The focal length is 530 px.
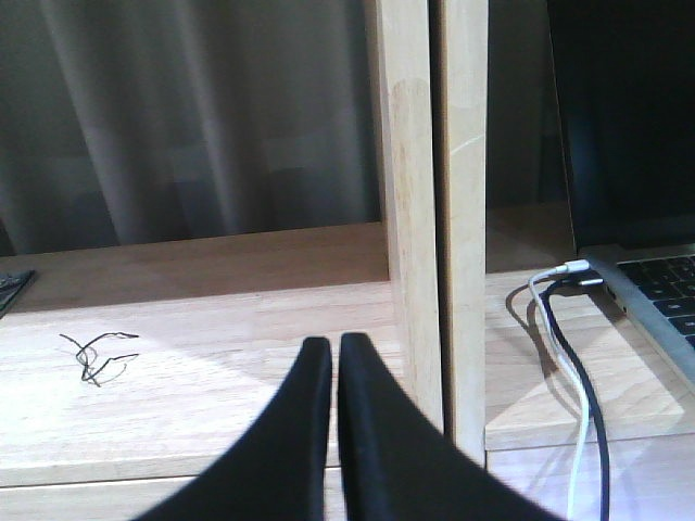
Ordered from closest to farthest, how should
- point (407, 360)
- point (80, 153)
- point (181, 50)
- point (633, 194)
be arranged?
point (407, 360) → point (633, 194) → point (181, 50) → point (80, 153)

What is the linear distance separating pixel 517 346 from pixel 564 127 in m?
0.194

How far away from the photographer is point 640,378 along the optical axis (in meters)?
0.331

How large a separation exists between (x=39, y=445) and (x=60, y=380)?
2.44 inches

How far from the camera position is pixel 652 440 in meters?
0.312

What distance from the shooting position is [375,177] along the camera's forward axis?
0.636 metres

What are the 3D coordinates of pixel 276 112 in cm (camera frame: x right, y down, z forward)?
(-6.6, -14.3, 60.9)

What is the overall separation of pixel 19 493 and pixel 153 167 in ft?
1.256

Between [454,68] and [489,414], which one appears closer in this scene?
[454,68]

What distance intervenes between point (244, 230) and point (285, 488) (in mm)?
586

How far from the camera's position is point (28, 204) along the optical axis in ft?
2.151

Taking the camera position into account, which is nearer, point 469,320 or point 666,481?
point 469,320

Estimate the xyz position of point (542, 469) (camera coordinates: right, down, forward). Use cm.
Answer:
(12.3, 13.7, 32.2)

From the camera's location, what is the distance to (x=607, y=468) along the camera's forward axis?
300 mm

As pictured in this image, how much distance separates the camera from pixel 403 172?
0.238m

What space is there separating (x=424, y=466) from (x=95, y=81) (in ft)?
1.984

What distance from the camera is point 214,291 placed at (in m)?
0.485

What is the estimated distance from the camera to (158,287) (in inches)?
19.71

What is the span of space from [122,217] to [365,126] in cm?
30.5

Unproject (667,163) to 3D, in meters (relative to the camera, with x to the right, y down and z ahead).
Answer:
(0.270, -0.062, 0.442)

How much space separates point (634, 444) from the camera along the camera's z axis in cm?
31.4

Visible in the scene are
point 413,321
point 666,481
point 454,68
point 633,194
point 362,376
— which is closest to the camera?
point 362,376

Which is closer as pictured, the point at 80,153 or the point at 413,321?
the point at 413,321
